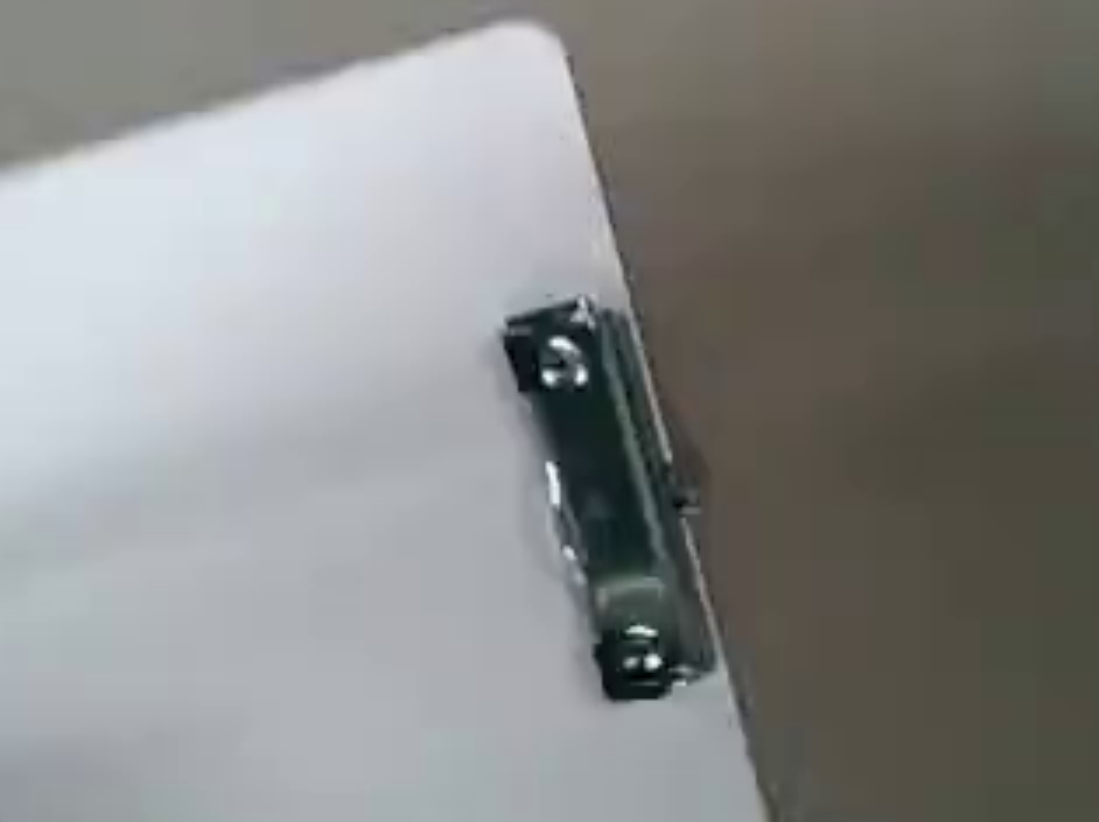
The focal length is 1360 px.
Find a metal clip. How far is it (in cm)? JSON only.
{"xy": [607, 498], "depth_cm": 30.8}
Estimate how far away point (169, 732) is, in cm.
34.2
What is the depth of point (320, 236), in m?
0.307
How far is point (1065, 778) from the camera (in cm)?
33.0
